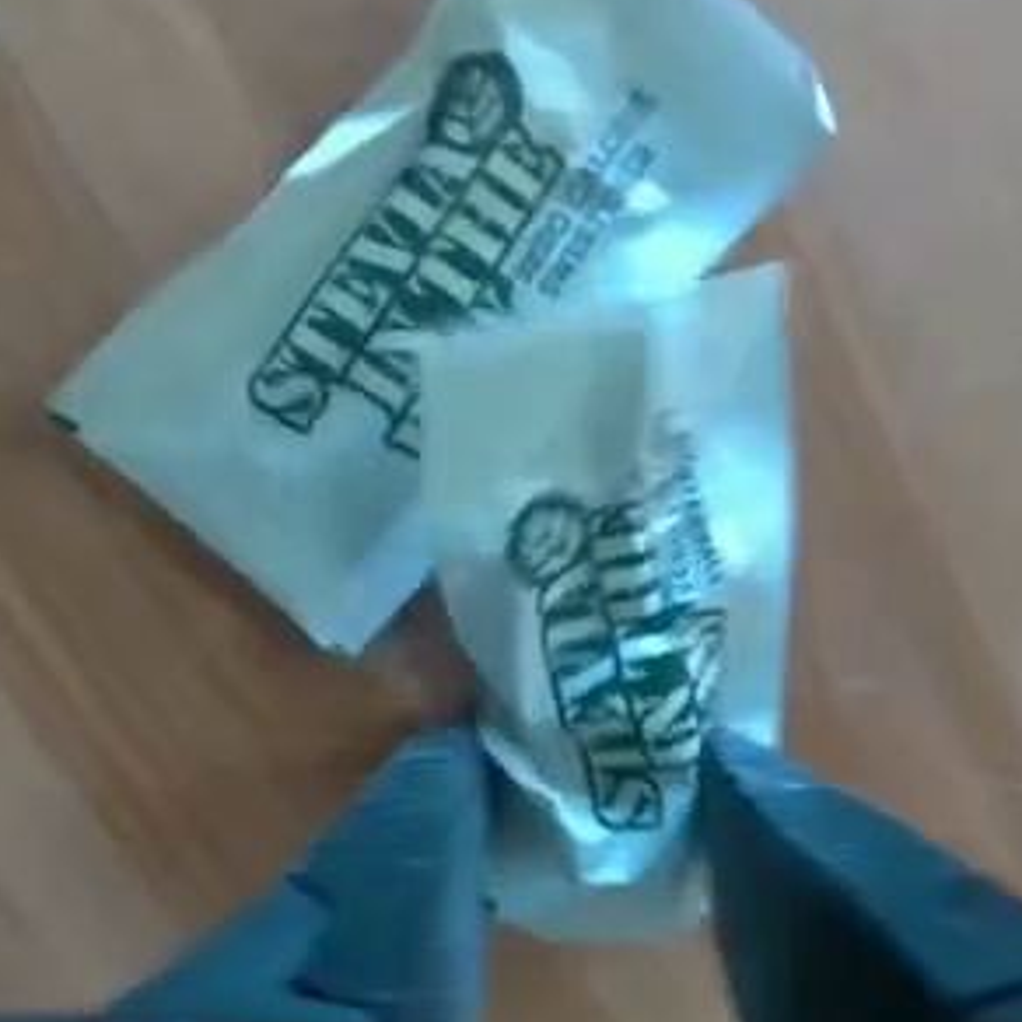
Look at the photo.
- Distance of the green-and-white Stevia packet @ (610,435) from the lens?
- ~84 millimetres
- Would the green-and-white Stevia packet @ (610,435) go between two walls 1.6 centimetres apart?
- no
